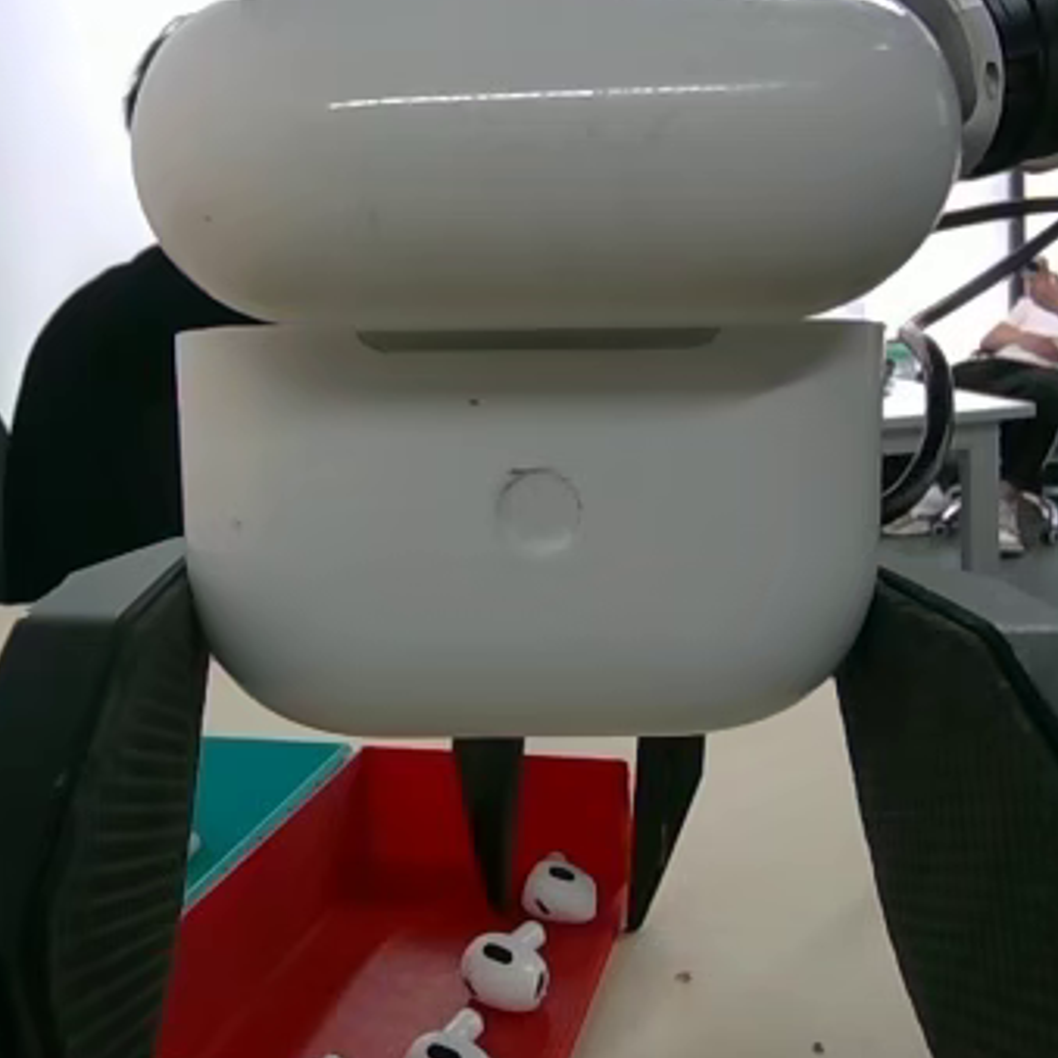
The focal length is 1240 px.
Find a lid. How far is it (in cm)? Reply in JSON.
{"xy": [532, 142], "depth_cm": 7.0}
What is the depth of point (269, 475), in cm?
8.6
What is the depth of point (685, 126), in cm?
7.0
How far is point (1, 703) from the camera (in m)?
0.07
